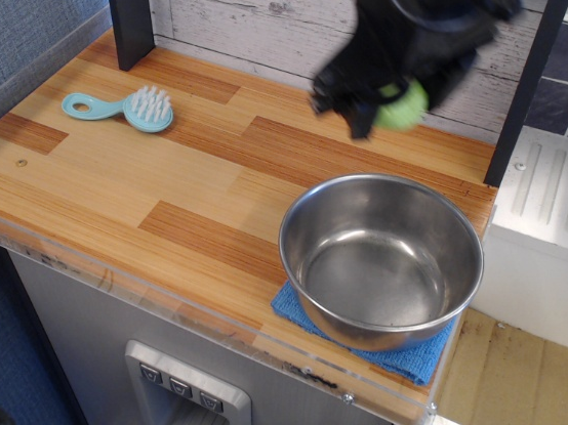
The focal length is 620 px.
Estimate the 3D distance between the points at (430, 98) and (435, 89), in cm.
1.1
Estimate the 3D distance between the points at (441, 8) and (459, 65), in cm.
7.5
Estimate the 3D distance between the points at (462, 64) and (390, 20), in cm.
5.6
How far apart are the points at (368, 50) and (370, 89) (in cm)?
1.9
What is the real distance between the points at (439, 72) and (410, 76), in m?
0.023
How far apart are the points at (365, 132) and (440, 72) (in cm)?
4.9
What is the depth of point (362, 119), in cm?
30.8
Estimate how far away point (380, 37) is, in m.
0.289
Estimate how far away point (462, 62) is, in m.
0.307
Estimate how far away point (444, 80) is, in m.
0.324
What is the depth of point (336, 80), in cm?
28.3
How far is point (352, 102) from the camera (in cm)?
30.1
